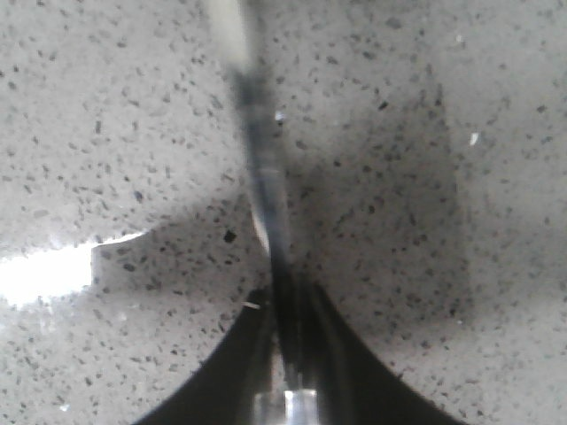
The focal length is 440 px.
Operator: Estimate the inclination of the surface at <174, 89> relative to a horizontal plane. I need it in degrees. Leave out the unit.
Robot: 0
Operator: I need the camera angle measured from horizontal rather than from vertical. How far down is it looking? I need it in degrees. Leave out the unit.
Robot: 78
